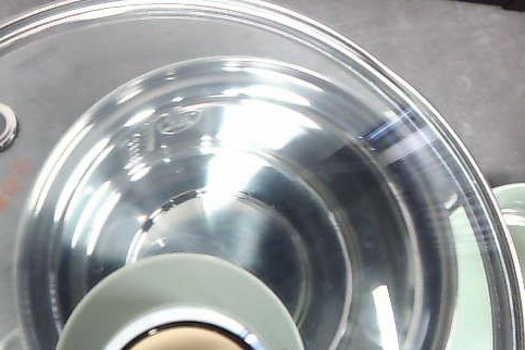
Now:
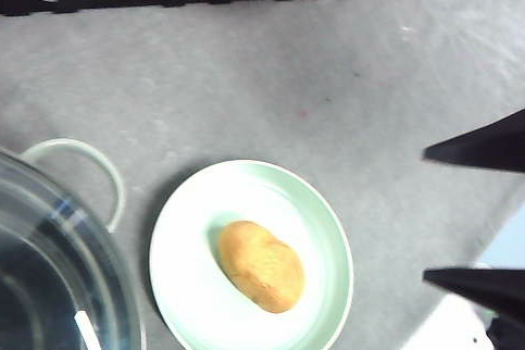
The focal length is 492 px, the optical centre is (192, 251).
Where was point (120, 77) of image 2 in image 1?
[437, 70]
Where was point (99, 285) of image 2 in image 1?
[414, 262]
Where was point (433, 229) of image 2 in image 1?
out of view
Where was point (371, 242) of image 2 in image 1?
out of view
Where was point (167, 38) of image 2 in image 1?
[498, 42]
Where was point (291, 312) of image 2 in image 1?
out of view
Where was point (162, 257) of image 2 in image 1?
hidden
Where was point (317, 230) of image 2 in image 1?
out of view
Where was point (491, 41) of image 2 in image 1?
out of view
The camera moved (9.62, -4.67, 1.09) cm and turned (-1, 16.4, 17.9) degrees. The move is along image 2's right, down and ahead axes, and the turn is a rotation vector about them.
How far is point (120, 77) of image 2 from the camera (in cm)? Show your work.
Match in image 1: (437, 70)
Lens distortion: small
Without the rotation = (437, 70) rotated by (1, -16.4, -17.9) degrees = (221, 33)
Parallax in x = 221 - 120 = 101 px
Pixels from centre = 221 - 192 = 29 px
Depth = (focal length * move right - pixels from centre * move ahead) / parallax = (492 * 9.62 - 29 * 1.09) / 101 = (4733.04 - 31.61) / 101 = 4701.43 / 101 = 46.5 cm
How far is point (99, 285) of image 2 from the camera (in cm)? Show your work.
Match in image 1: (414, 262)
Lens distortion: small
Without the rotation = (414, 262) rotated by (1, -16.4, -17.9) degrees = (254, 210)
Parallax in x = 254 - 99 = 155 px
Pixels from centre = 254 - 192 = 62 px
Depth = (focal length * move right - pixels from centre * move ahead) / parallax = (492 * 9.62 - 62 * 1.09) / 155 = (4733.04 - 67.58) / 155 = 4665.46 / 155 = 30.1 cm
